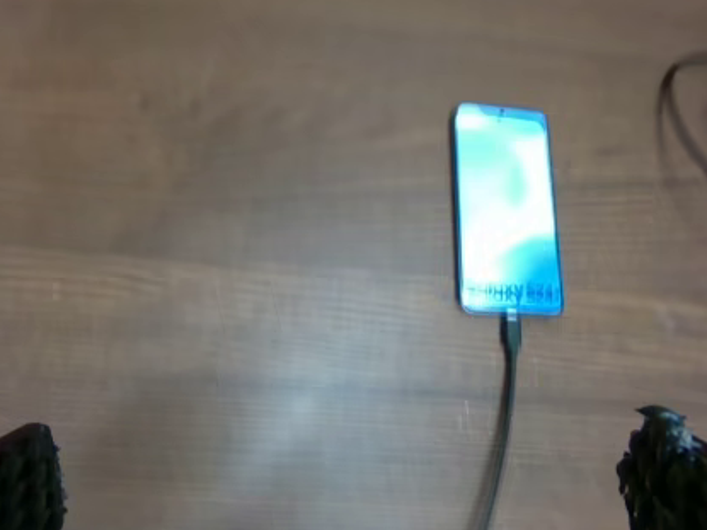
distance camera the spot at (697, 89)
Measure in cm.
The spot at (697, 89) sits about 48.4 centimeters away.

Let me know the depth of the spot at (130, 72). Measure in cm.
39.0 centimeters, roughly.

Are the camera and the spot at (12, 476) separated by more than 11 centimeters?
Nope

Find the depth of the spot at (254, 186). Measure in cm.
Maybe 38.4 centimeters.

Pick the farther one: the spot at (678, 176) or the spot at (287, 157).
The spot at (678, 176), I'd say.

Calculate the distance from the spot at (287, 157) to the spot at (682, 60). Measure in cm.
I get 36.2 centimeters.

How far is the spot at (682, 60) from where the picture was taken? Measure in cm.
I'd estimate 49.0 centimeters.

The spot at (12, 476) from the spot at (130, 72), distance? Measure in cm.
Around 37.6 centimeters.

